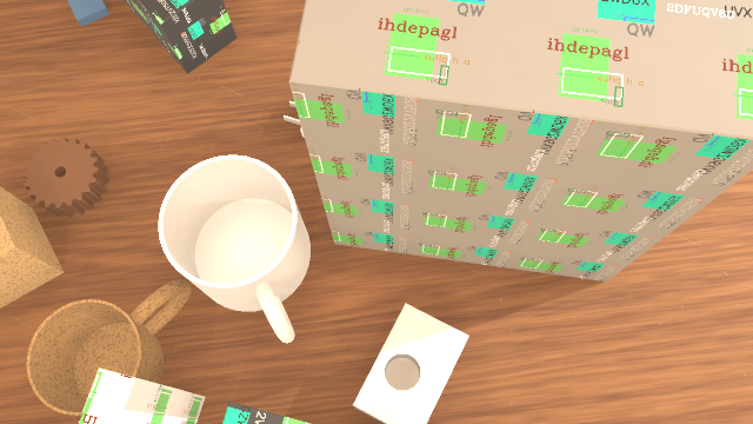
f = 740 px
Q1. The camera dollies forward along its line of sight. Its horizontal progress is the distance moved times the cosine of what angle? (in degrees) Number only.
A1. 72

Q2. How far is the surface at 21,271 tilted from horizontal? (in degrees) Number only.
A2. 90

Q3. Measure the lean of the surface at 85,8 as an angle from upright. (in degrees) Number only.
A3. 89

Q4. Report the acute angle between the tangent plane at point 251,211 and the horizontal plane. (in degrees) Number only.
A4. 0

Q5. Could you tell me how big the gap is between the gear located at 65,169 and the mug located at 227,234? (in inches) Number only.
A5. 3.1

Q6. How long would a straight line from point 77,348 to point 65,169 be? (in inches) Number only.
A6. 5.2

